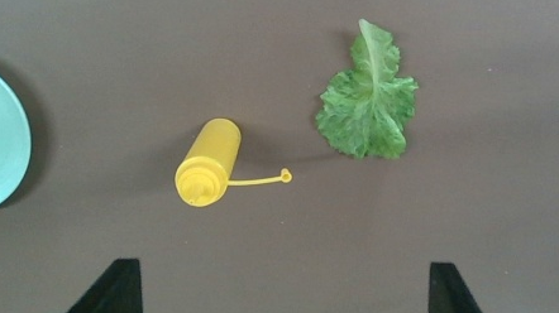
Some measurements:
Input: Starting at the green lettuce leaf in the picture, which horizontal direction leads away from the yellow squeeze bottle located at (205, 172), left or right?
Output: right
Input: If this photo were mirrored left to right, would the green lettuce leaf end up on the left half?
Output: yes
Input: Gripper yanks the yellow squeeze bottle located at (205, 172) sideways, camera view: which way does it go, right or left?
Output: right
